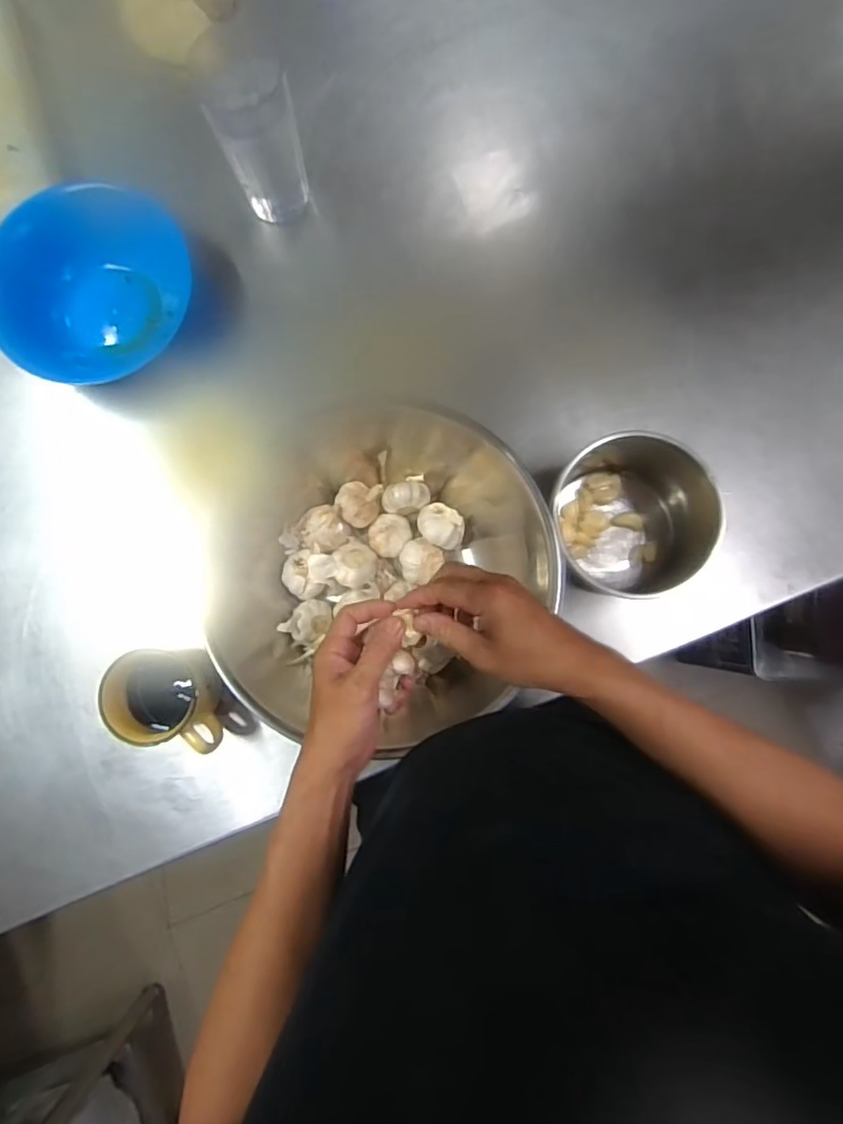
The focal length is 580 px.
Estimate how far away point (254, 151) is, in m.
0.58
